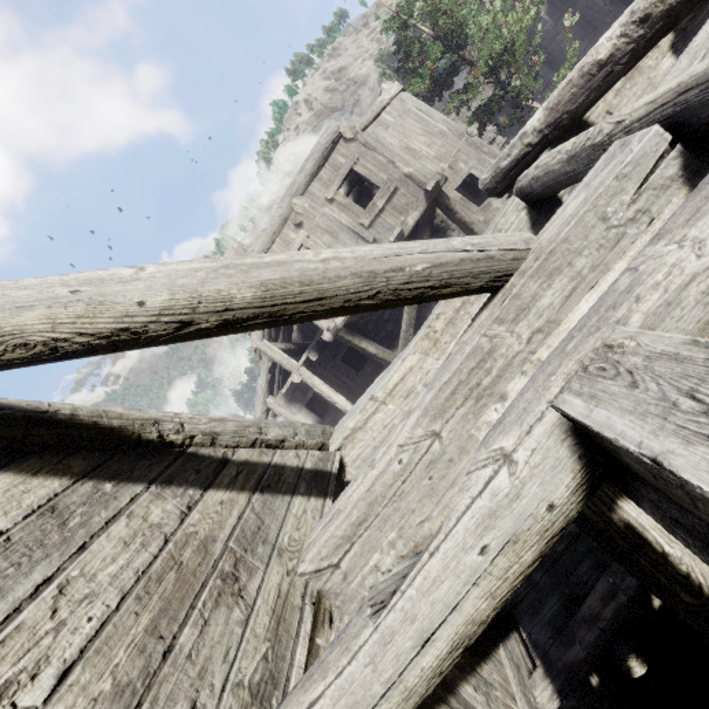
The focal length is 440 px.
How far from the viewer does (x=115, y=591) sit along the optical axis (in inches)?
97.9

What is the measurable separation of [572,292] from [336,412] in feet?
49.3

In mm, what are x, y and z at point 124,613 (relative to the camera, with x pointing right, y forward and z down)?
(-1225, 2412, 1376)

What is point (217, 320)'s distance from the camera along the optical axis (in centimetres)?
251

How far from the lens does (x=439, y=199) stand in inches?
451

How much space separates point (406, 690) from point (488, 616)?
0.44 metres

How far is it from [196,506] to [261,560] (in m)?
0.64

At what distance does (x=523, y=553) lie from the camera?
66.7 inches

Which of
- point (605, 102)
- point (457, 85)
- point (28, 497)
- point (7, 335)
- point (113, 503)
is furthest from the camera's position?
point (457, 85)

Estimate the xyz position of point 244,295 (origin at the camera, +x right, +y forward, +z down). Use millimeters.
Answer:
(-626, 2518, -342)

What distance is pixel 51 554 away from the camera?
2.45 meters

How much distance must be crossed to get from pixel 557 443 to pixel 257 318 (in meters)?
1.74

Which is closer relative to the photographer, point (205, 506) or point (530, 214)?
point (205, 506)

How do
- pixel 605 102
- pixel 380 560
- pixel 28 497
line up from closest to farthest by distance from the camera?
pixel 28 497 → pixel 380 560 → pixel 605 102

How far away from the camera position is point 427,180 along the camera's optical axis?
36.8 feet

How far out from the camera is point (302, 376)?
48.5ft

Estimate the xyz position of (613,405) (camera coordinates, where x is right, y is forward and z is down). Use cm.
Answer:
(83, 139, 16)

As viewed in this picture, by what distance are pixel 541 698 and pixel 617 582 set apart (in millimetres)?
1483

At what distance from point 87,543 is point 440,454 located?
2312 millimetres

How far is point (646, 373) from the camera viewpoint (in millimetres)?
1347

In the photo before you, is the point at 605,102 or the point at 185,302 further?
the point at 605,102

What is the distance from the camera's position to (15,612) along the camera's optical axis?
2.12 meters
